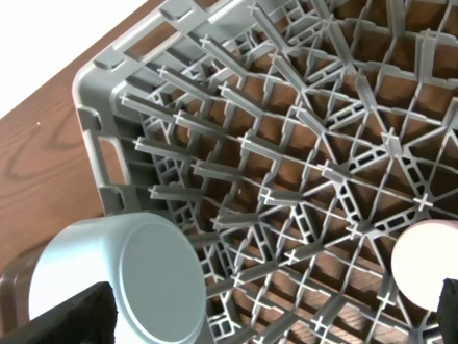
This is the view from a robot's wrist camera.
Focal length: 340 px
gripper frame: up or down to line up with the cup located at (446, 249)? down
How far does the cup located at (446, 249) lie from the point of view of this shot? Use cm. 21.1
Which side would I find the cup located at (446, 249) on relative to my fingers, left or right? right
